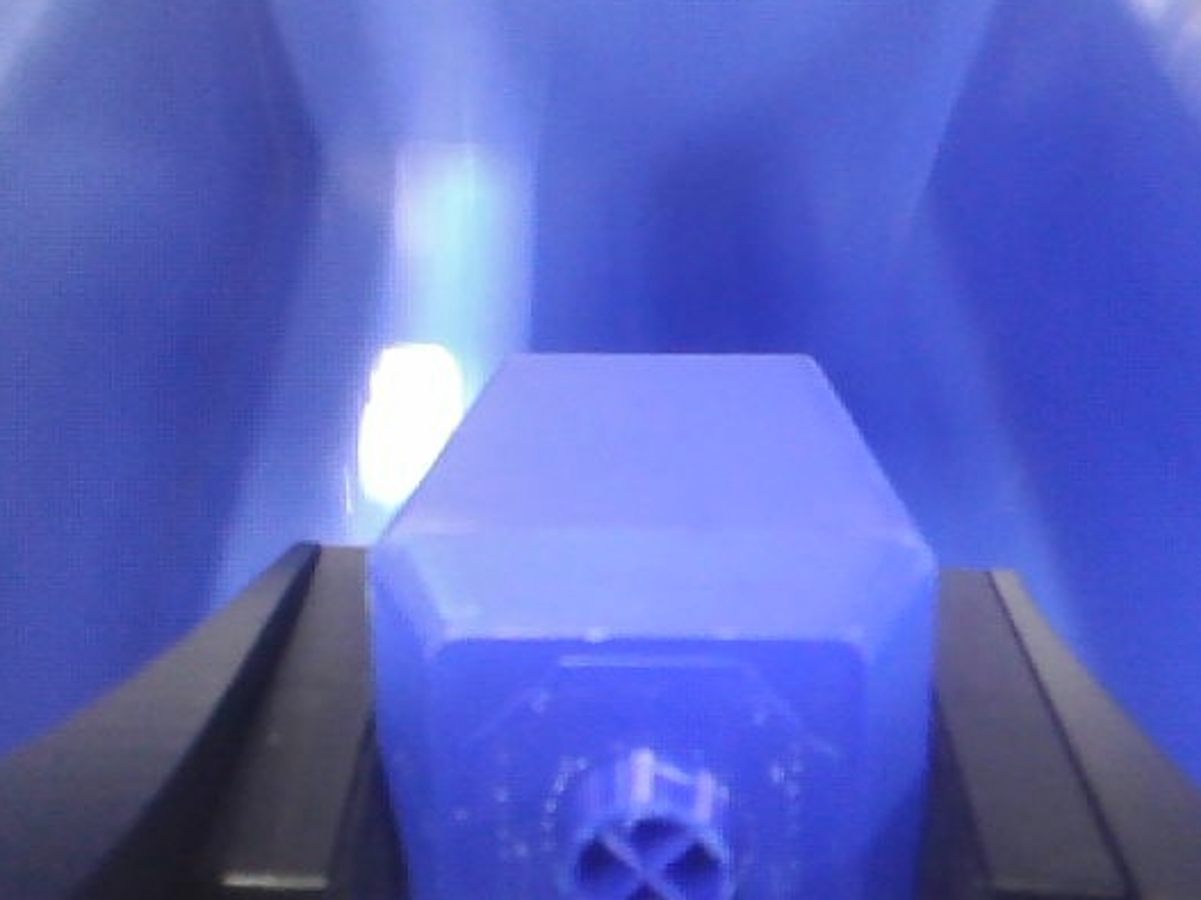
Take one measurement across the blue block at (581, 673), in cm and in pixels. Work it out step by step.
Actual size ≈ 4.1 cm
Opposite edges: (379, 673), (928, 673)
Size in pixels = 928 − 379 = 549 px
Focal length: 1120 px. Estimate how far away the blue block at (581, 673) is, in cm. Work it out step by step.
Depth = focal length × actual size / size in pixels = 1120 × 4.1 / 549 = 8.4 cm
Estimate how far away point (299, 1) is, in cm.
45.4
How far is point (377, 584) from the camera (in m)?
0.086
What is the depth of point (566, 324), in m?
0.460
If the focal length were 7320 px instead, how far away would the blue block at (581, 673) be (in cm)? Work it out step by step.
Depth = focal length × actual size / size in pixels = 7320 × 4.1 / 549 = 54.7 cm
